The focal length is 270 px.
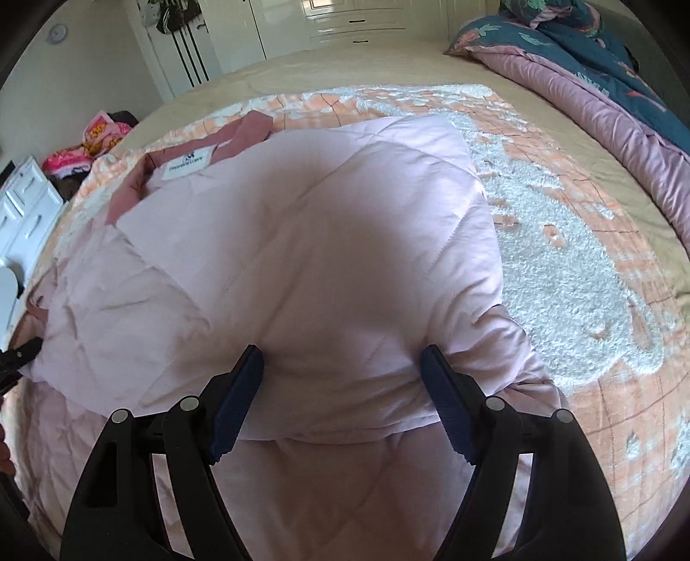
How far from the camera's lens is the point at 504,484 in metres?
0.039

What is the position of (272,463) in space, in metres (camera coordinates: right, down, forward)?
(-0.030, 0.076, 0.091)

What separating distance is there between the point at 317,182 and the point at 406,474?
14.1 centimetres

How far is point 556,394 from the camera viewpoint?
84 mm

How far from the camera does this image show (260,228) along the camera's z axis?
12.7cm

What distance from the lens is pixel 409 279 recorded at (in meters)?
0.109

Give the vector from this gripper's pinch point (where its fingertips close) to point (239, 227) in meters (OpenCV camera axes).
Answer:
(-0.056, -0.066, 0.001)

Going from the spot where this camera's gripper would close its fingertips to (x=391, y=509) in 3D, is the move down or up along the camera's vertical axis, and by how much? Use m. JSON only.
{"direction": "down", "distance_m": 0.050}

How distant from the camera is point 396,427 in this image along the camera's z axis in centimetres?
9.1

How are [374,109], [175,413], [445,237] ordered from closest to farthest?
[175,413]
[445,237]
[374,109]

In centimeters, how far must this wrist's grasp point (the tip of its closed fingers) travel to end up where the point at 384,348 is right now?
3.2

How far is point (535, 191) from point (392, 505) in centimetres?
25.9

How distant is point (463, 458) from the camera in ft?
0.249

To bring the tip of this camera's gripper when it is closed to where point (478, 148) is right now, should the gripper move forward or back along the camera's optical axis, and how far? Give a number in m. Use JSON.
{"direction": "forward", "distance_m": 0.100}

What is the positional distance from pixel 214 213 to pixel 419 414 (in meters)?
0.145

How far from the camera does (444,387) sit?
82 mm

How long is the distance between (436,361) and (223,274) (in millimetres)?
104

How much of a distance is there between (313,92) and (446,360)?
414mm

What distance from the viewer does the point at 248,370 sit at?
0.091 metres

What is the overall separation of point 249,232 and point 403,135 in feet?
0.365

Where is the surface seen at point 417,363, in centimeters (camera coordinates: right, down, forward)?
(3.0, 3.2, 10.1)

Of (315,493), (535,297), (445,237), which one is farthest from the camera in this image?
(535,297)

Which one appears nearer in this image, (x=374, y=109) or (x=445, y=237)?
(x=445, y=237)

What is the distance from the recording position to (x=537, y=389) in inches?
3.43

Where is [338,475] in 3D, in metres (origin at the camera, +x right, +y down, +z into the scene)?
(-0.002, 0.076, 0.085)

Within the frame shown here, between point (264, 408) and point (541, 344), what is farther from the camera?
point (541, 344)

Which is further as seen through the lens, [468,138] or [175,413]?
[468,138]
